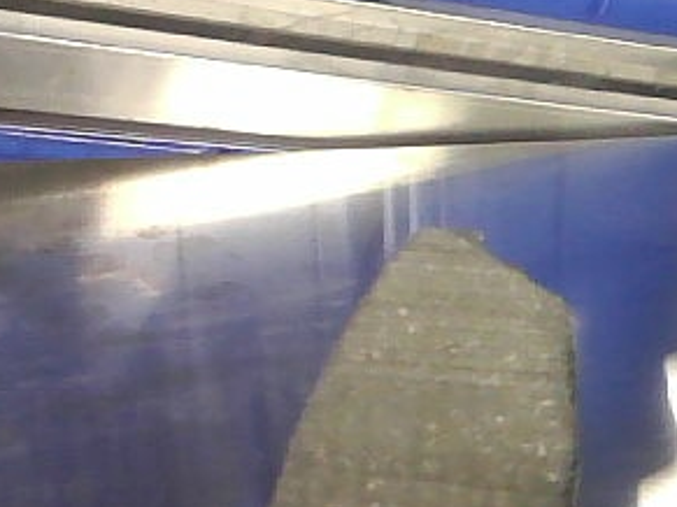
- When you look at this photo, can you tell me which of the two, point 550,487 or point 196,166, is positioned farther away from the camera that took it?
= point 196,166
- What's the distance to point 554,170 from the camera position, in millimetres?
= 658
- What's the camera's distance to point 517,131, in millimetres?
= 691
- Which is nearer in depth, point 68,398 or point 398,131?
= point 68,398
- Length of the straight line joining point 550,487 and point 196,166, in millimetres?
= 504
